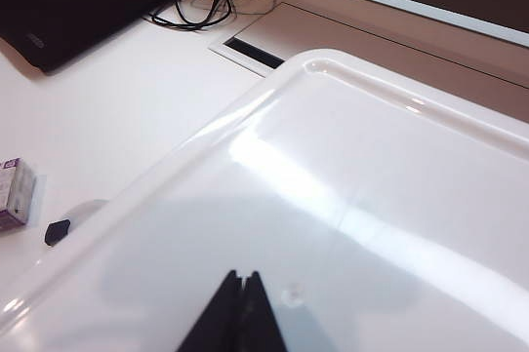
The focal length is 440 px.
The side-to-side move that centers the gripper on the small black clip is 6.2 inches left.
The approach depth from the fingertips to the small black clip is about 6.4 inches.
